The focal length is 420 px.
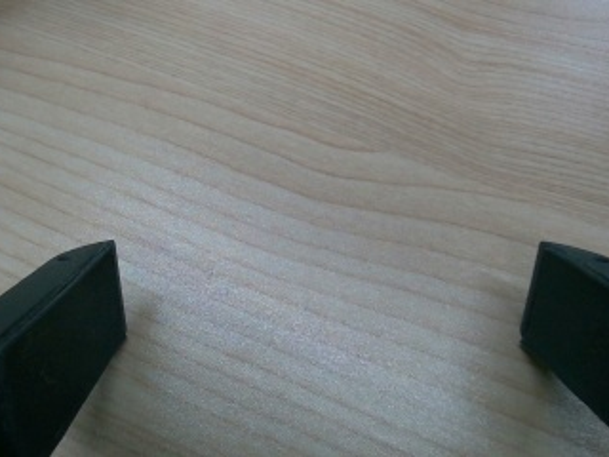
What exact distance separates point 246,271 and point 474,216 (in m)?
0.06

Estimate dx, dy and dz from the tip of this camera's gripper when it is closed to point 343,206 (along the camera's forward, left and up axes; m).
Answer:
(0.000, -0.007, 0.012)

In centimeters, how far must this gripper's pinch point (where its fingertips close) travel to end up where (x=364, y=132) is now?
4.0

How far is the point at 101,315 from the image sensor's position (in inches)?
2.79

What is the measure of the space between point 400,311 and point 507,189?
0.157 ft

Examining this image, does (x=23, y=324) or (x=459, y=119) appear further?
(x=459, y=119)

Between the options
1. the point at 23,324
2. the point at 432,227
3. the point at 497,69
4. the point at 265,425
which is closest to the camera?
the point at 23,324

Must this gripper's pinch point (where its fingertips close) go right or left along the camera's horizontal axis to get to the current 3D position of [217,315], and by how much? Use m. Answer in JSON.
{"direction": "left", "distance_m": 0.024}

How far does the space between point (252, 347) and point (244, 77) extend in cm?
8.5

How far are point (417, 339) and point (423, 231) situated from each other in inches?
1.13

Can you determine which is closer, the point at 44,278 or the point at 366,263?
the point at 44,278

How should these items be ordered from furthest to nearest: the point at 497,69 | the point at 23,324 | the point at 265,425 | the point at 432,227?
the point at 497,69 > the point at 432,227 > the point at 265,425 > the point at 23,324

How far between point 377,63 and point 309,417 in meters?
0.11

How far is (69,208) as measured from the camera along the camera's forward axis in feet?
0.36

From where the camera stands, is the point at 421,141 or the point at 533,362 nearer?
the point at 533,362

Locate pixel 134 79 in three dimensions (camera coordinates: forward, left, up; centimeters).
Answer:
(13.1, 5.5, 4.8)

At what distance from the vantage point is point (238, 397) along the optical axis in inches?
3.59

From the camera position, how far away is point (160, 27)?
0.14 metres

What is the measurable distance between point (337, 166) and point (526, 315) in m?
0.06

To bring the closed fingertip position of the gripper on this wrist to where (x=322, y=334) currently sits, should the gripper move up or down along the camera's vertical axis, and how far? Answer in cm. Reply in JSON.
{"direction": "down", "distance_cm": 1.8}

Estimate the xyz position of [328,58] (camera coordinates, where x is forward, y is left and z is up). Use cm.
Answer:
(13.7, -0.8, 5.6)

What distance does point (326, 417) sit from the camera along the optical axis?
0.296ft

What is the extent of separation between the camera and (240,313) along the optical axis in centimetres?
9.9

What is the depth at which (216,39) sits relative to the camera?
0.14 meters

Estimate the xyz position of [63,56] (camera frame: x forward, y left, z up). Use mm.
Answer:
(135, 81, 58)

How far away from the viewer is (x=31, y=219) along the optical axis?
108 millimetres

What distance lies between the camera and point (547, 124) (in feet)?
0.42
